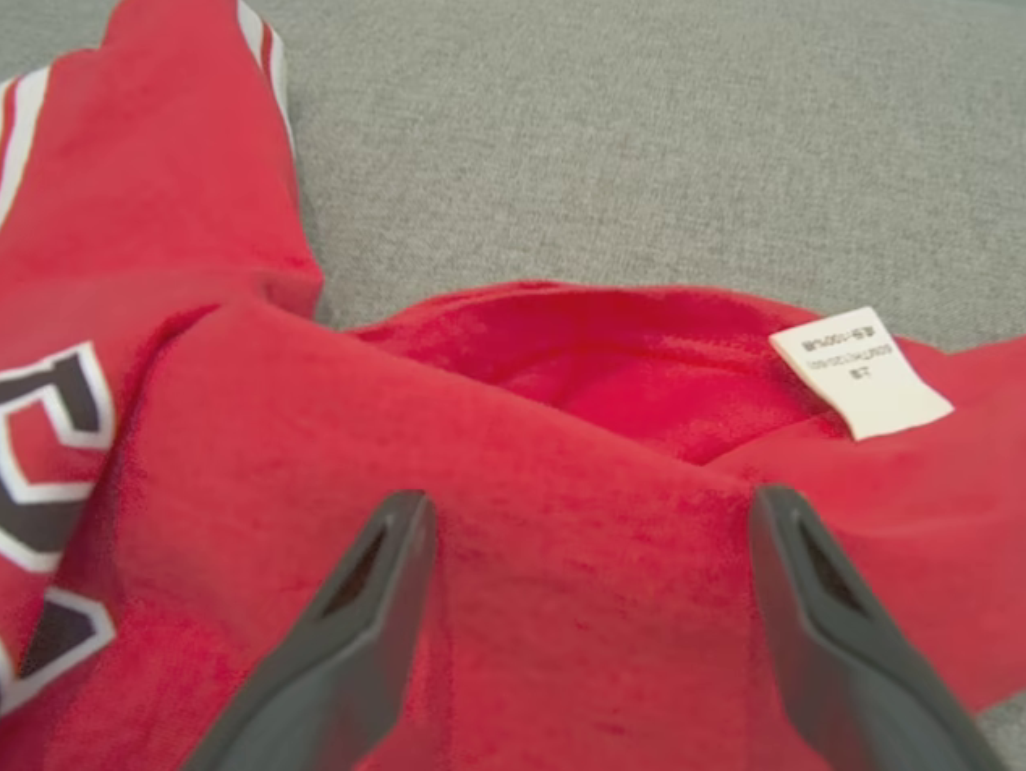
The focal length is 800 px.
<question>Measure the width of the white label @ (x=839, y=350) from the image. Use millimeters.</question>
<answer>29 mm</answer>
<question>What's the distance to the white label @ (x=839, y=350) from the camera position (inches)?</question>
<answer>6.6 in</answer>
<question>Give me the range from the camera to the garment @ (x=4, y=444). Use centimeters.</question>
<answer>10.9 cm</answer>
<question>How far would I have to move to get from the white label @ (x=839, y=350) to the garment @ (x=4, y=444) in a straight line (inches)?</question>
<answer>5.8 in</answer>
